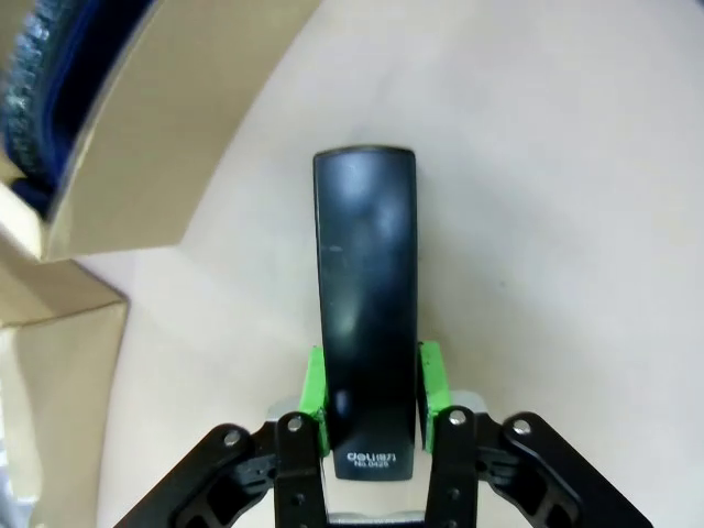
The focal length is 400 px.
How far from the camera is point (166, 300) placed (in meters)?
0.186

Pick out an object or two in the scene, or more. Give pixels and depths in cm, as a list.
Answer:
- black stapler [365,253]: 12.0 cm

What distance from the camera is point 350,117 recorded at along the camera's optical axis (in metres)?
0.164

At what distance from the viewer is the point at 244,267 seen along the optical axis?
0.584ft

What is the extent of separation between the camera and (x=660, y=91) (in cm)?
14.3

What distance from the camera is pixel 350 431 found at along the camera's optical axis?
0.128 m

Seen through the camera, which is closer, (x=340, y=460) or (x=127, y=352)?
(x=340, y=460)

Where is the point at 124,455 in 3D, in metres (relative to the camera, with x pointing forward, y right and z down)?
(0.203, -0.141, 0.114)

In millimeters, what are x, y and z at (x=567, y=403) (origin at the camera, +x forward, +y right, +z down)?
(166, 102, 63)

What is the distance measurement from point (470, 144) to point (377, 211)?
0.069 metres

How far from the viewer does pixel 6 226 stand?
0.094m

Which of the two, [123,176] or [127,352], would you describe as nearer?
[123,176]

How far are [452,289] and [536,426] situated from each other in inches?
3.12

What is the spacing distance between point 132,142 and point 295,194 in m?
0.076

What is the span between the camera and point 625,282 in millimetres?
156

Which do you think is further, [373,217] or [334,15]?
[334,15]

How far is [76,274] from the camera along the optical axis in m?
0.181

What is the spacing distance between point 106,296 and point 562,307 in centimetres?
22.0
